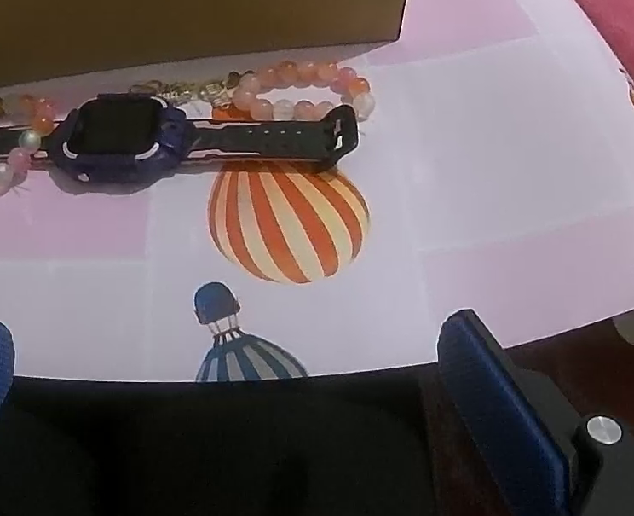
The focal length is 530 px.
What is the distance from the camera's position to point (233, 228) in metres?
0.20

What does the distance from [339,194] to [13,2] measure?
0.17 m

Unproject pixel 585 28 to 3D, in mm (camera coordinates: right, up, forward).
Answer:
(157, 118, 247)

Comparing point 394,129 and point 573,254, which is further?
point 394,129

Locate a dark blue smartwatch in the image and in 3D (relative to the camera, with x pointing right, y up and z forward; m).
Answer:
(123,140), at (-0.076, 0.046, 0.193)

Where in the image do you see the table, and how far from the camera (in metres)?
[483, 210], 0.202 metres

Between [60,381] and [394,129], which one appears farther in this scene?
[394,129]

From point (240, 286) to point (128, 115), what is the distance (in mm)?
86

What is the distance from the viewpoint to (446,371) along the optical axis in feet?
0.38

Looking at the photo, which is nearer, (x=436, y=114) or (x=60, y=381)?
(x=60, y=381)

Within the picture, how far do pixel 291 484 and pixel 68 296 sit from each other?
0.10 meters

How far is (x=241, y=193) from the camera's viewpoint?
20.2cm

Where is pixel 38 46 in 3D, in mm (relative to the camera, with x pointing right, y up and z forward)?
(-129, 97, 206)

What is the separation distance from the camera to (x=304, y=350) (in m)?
0.18

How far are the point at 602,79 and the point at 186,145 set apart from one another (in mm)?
203

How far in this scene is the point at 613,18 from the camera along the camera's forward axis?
0.26 m

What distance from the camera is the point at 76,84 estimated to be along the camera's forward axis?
22.7 cm

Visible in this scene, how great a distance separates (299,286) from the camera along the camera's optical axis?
0.608 ft

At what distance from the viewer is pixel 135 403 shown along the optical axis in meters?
0.16

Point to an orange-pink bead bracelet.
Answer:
[304,90]
